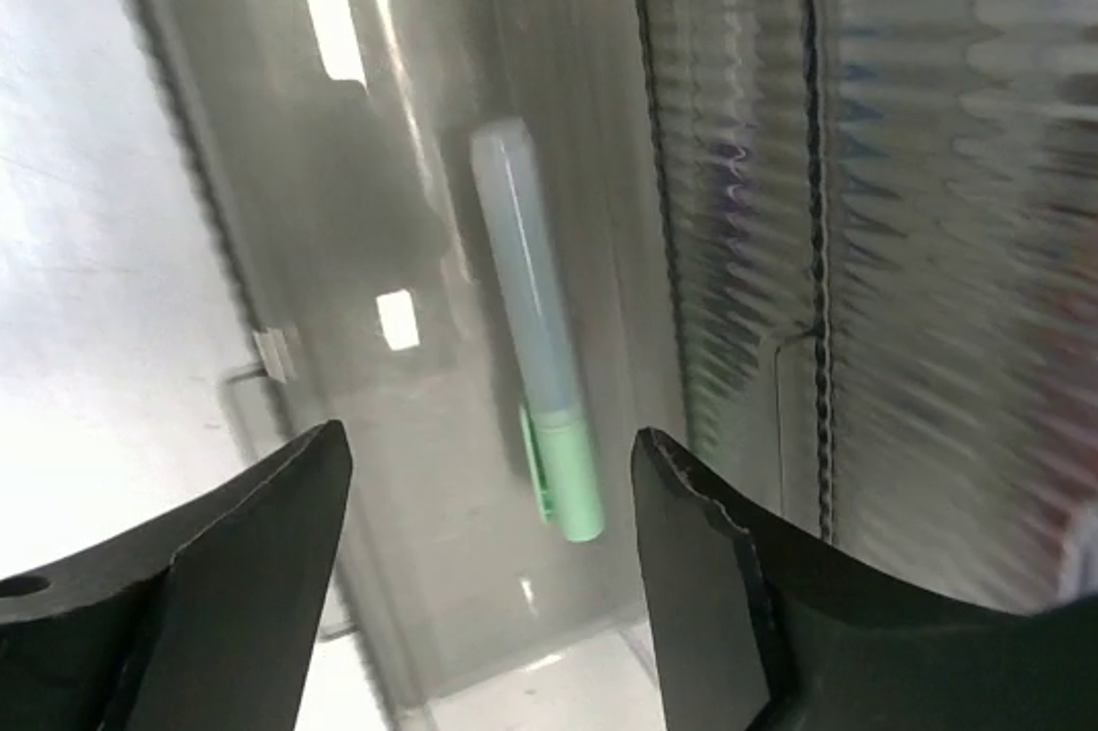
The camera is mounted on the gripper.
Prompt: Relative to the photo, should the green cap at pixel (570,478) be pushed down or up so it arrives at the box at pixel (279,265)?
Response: Up

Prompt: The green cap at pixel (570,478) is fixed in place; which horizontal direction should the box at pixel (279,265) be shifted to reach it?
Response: Right

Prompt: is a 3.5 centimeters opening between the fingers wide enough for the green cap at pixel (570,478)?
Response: Yes

